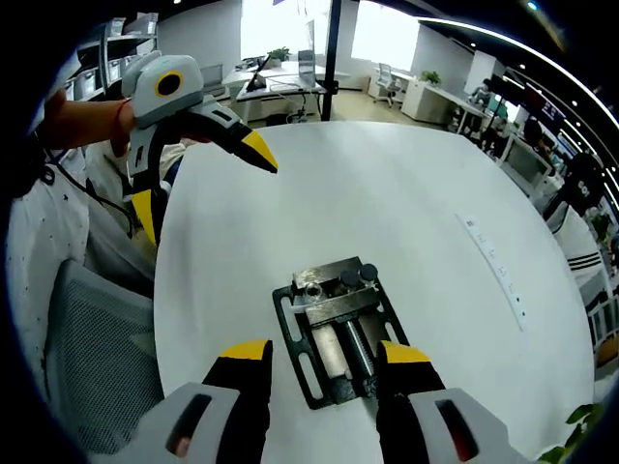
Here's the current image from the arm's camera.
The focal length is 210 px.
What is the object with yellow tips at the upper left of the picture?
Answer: It is another gripper with two dark, yellow-tipped fingers.
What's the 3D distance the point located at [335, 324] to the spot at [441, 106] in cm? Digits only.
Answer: 368.6
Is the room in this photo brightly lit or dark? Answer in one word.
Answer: Bright
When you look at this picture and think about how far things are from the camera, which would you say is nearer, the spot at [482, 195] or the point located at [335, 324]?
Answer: point located at [335, 324]
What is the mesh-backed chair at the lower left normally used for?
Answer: It is normally used for sitting on.
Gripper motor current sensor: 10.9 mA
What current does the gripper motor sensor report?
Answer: 10.9 mA
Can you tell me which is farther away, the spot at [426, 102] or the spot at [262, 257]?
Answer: spot at [426, 102]
